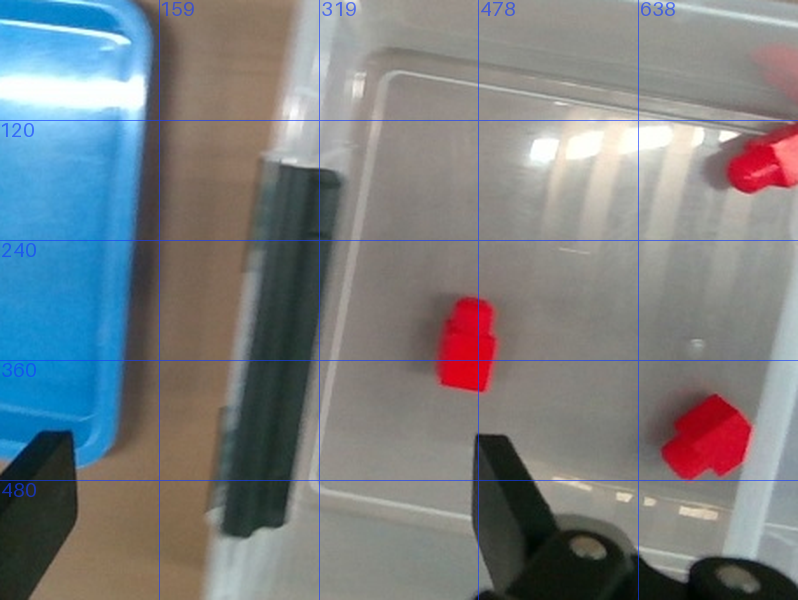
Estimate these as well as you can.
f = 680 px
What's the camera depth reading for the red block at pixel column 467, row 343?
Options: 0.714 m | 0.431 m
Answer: 0.431 m
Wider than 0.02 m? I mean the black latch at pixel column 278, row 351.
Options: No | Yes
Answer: Yes
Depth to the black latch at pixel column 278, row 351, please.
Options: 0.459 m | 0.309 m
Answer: 0.309 m
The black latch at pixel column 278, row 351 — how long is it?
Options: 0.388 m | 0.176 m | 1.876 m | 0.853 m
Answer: 0.176 m
